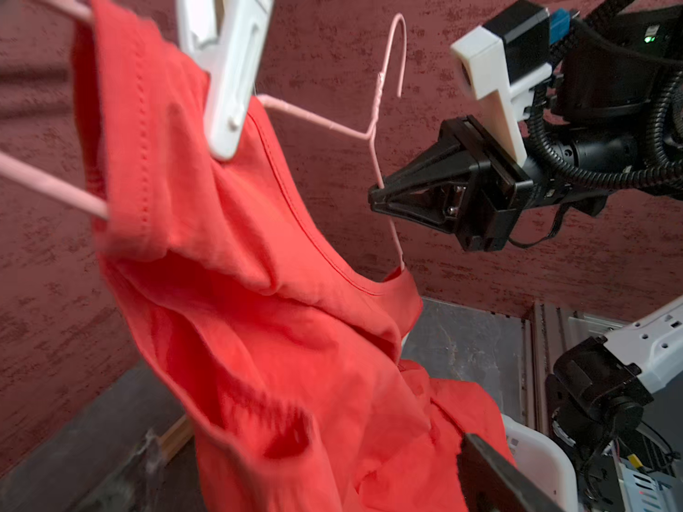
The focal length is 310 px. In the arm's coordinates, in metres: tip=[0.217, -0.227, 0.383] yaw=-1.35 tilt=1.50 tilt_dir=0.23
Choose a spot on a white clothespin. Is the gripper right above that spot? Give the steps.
White clothespin: pixel (225, 54)
Going straight down, the gripper lands: below the image
Error right in the image ≈ -0.025 m
Error up in the image ≈ 0.086 m
Image right, in the arm's axes = (cos(yaw), sin(yaw)) = (cos(-1.35), sin(-1.35)) = (0.219, -0.976)
Image up, in the arm's axes = (-sin(yaw), cos(yaw)) = (0.976, 0.219)
Move = error right * image right + error up * image up = -0.025 * (0.219, -0.976) + 0.086 * (0.976, 0.219) = (0.078, 0.043) m
New position = tip + move = (0.217, -0.227) + (0.078, 0.043) = (0.295, -0.184) m
Length of the move = sqrt(0.078^2 + 0.043^2) = 0.089 m
Lined up (within 0.02 m)? 0.089 >= 0.02, so no
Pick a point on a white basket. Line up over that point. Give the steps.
White basket: pixel (543, 463)
Going straight down, the gripper lands: below the image
Error right in the image ≈ 0.246 m
Error up in the image ≈ 0.146 m
Image right, in the arm's axes = (cos(yaw), sin(yaw)) = (cos(-1.35), sin(-1.35)) = (0.219, -0.976)
Image up, in the arm's axes = (-sin(yaw), cos(yaw)) = (0.976, 0.219)
Move = error right * image right + error up * image up = 0.246 * (0.219, -0.976) + 0.146 * (0.976, 0.219) = (0.196, -0.208) m
New position = tip + move = (0.217, -0.227) + (0.196, -0.208) = (0.413, -0.435) m
Length of the move = sqrt(0.196^2 + (-0.208)^2) = 0.286 m
Lined up before the move (within 0.02 m)? 0.286 >= 0.02, so no
